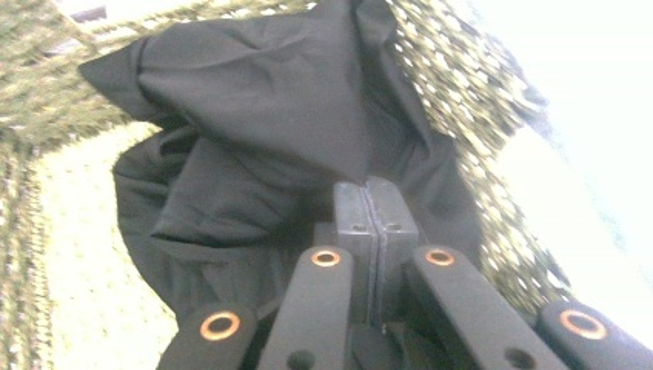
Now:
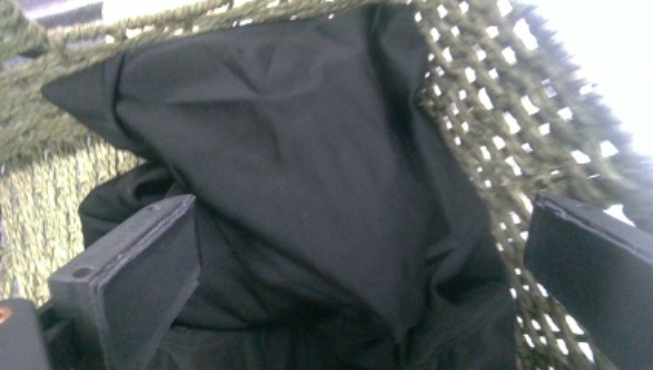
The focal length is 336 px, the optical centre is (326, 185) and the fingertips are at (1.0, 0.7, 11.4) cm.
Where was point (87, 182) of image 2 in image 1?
[110, 159]
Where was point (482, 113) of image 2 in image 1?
[439, 73]
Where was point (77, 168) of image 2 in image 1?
[101, 147]
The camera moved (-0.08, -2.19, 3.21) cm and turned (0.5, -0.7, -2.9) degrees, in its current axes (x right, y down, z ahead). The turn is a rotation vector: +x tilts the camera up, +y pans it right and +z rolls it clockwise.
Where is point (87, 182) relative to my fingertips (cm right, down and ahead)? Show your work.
Match in image 1: (110, 159)
Lens distortion: small
Without the rotation = (110, 159) rotated by (-0.5, 0.7, 2.9) degrees = (117, 151)
Parallax in y = 151 - 182 = -31 px
Pixels from centre = 151 - 185 = -34 px
Depth = (focal length · move down - pixels from centre · move ahead) / parallax = (336 · (-2.19) - (-34) · 3.21) / (-31) = (-735.84 - (-109.14)) / (-31) = -626.7 / (-31) = 20.2 cm
Right of the camera ≈ -14.6 cm
Down from the camera ≈ -0.2 cm
Offset = (right, down, depth) - fingertips = (-14.6, -0.2, 20.2) - (1.0, 0.7, 11.4) = (-15.6, -0.9, 8.8) cm
Would closing now pinch that exact spot? no
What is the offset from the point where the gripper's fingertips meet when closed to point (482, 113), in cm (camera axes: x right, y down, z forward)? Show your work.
Match in image 1: (439, 73)
Lens distortion: small
Without the rotation = (439, 73) rotated by (-0.5, 0.7, 2.9) degrees = (449, 82)
Parallax in x = 449 - 482 = -33 px
Pixels from centre = 449 - 326 = 123 px
Depth = (focal length · move right - pixels from centre · move ahead) / parallax = (336 · (-0.08) - 123 · 3.21) / (-33) = (-26.88 - 394.83) / (-33) = -421.71 / (-33) = 12.8 cm
Right of the camera = (x - centre x) · depth / focal length = (482 - 326) · 12.8 / 336 = 5.9 cm
Down from the camera = (y - centre y) · depth / focal length = (113 - 185) · 12.8 / 336 = -2.7 cm
Offset = (right, down, depth) - fingertips = (5.9, -2.7, 12.8) - (1.0, 0.7, 11.4) = (4.9, -3.4, 1.4) cm
Would closing now pinch that exact spot? no
